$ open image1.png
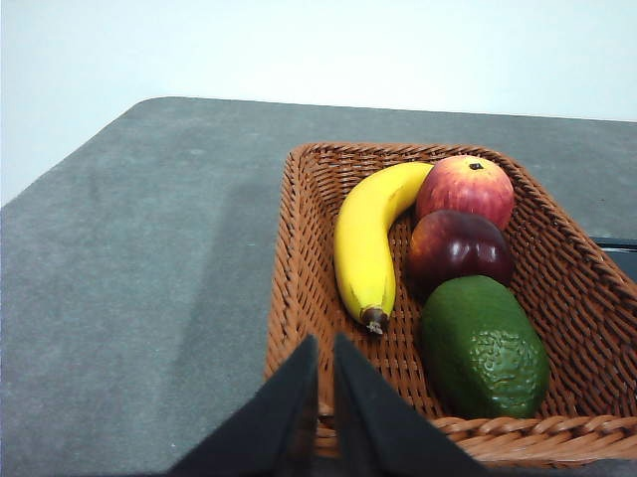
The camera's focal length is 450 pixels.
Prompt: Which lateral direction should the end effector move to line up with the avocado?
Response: right

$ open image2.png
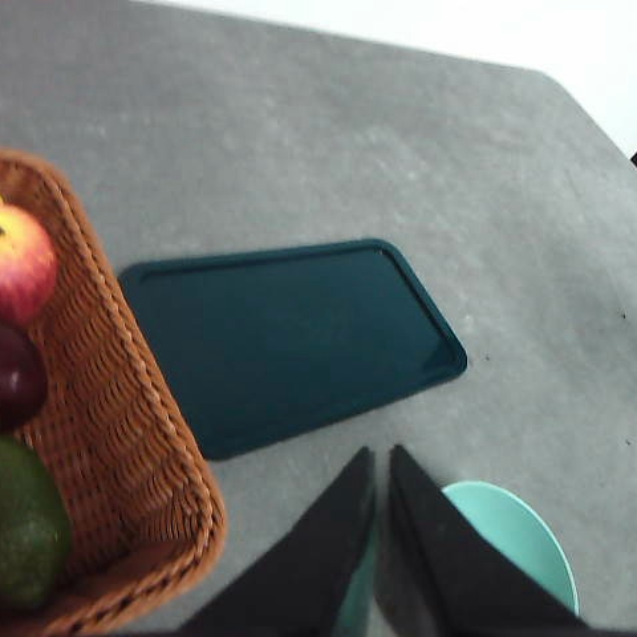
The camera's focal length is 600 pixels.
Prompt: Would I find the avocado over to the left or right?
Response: left

